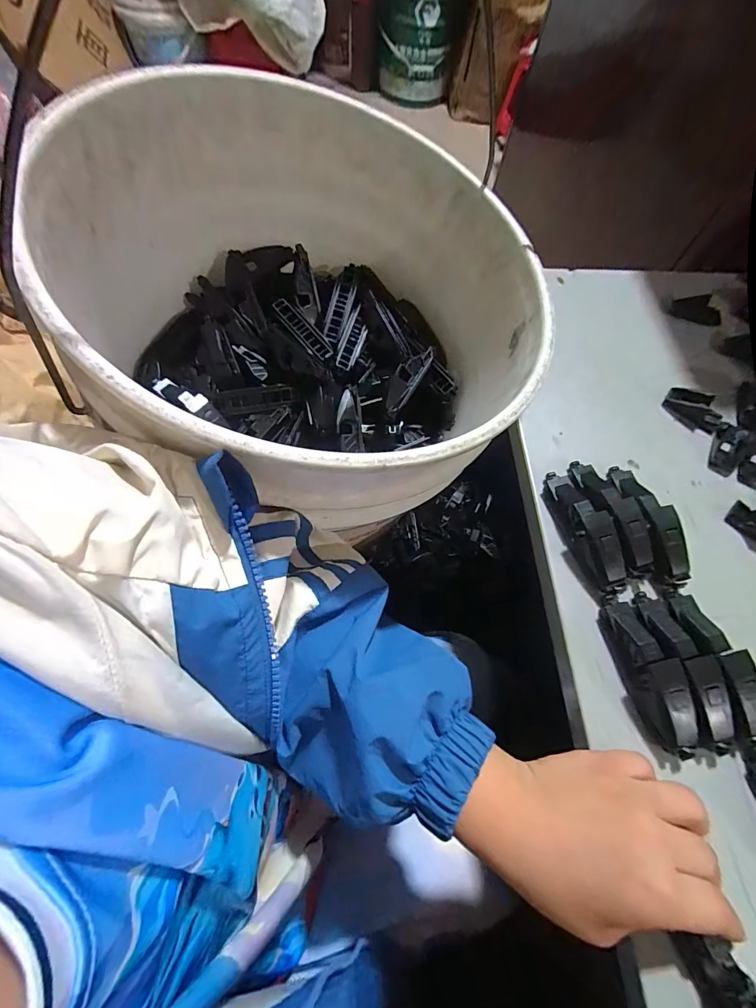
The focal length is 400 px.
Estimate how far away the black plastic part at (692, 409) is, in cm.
29.3
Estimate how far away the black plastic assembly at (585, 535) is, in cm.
24.5
